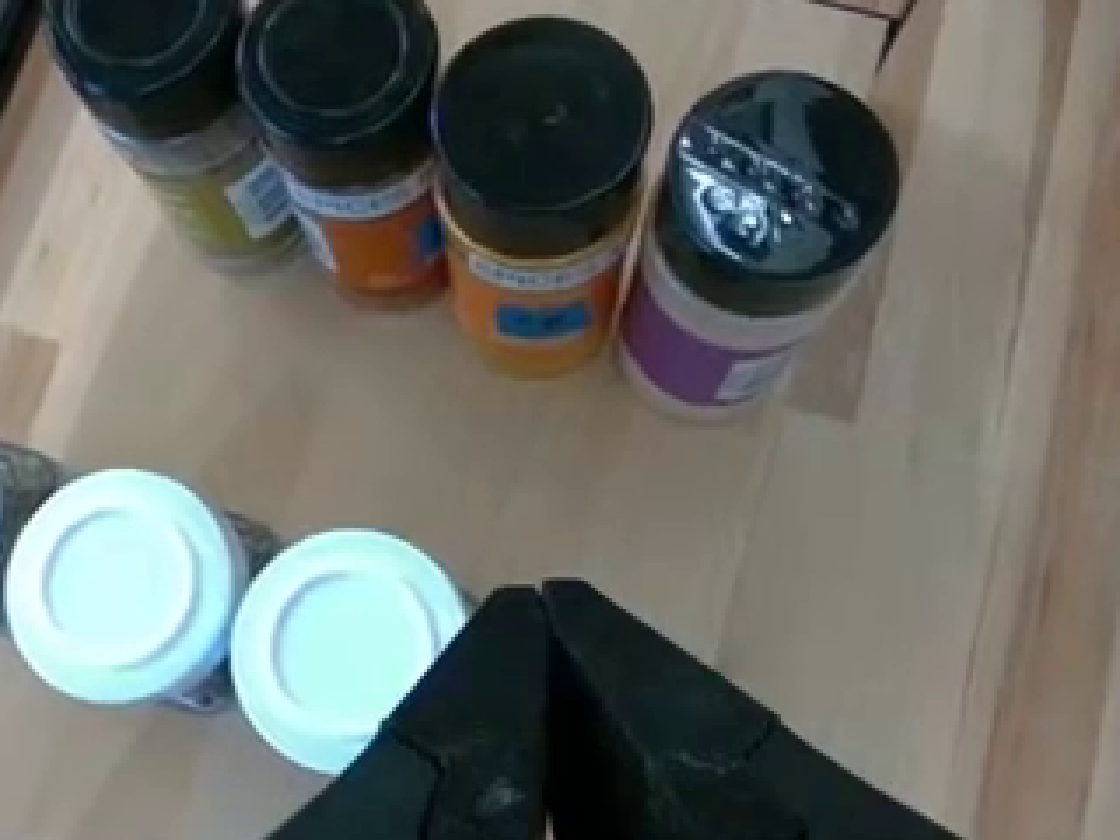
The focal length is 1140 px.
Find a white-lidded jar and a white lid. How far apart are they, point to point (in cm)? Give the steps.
White-lidded jar: pixel (131, 568), depth ≈ 21.6 cm
White lid: pixel (351, 617), depth ≈ 21.1 cm
Offset in the image plane ≈ 4.3 cm
Depth offset = 21.6 - 21.1 = 0.5 cm
Total distance = √(offset in the image plane² + depth offset²) = √(4.3² + 0.5²) = 4.3 cm
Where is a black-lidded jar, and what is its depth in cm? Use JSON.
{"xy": [148, 5], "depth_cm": 24.7}
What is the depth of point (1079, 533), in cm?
34.6
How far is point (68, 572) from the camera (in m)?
0.216
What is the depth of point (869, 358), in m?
0.366
